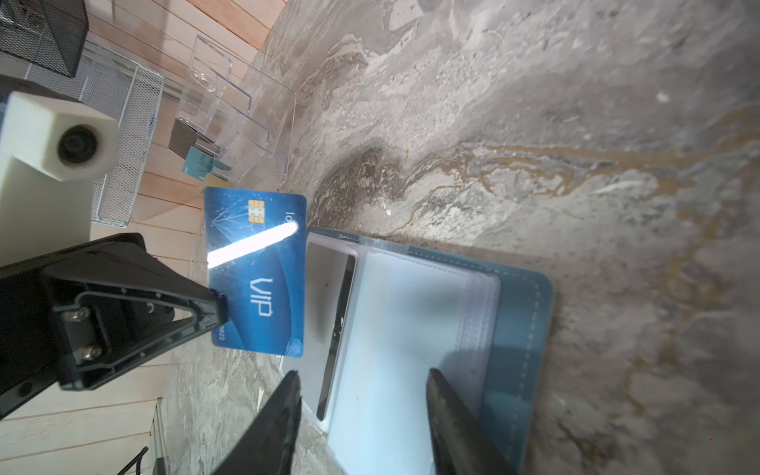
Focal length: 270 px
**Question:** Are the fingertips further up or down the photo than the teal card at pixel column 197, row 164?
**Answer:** In the photo, the fingertips appear further down.

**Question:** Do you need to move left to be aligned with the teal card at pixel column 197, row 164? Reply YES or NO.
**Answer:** YES

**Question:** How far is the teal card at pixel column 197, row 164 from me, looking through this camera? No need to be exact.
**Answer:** The teal card at pixel column 197, row 164 sits about 0.36m away.

